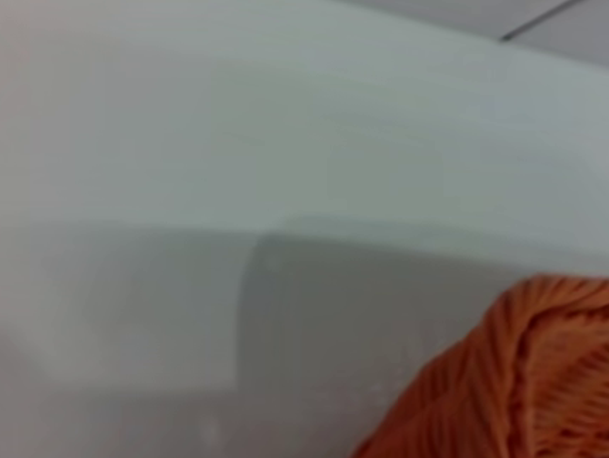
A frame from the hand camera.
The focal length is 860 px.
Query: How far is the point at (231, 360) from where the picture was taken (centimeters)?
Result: 26.9 cm
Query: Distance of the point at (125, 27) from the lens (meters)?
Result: 0.277 m
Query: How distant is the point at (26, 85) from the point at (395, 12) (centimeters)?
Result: 15.2 cm
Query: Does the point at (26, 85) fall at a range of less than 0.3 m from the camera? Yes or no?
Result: yes
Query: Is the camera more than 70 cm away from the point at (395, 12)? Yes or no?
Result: no
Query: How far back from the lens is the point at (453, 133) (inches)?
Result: 13.9 in
